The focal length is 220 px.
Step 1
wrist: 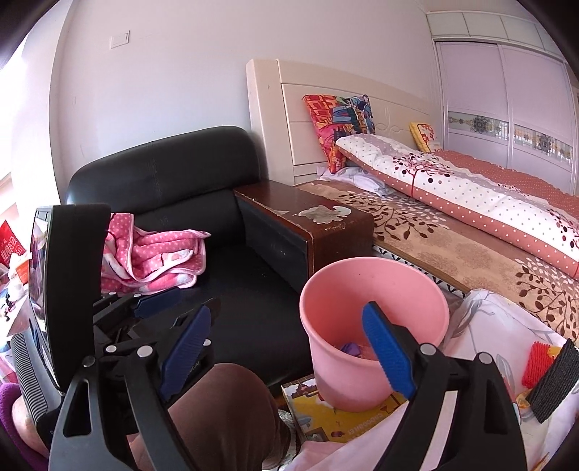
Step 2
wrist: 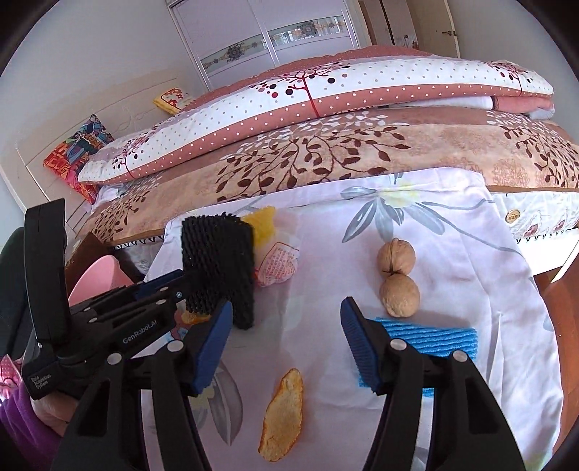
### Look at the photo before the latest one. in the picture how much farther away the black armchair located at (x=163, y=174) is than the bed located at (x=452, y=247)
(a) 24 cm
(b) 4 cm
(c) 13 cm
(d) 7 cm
(a)

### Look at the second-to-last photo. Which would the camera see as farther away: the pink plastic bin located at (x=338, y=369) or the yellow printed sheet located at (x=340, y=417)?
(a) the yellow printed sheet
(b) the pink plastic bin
(a)

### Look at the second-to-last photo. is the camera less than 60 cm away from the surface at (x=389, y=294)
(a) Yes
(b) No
(a)

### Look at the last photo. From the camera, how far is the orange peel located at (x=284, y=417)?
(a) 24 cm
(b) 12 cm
(b)

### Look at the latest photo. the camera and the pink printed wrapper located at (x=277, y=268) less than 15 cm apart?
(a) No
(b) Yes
(a)

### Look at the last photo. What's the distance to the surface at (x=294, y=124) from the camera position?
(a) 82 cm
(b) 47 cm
(b)

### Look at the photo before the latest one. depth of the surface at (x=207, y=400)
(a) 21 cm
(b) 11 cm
(a)

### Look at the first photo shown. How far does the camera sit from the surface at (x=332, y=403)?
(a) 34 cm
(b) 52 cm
(a)

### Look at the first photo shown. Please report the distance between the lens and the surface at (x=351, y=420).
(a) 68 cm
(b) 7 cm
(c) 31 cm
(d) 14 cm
(c)

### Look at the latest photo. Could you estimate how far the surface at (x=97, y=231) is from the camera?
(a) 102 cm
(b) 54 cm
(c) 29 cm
(b)

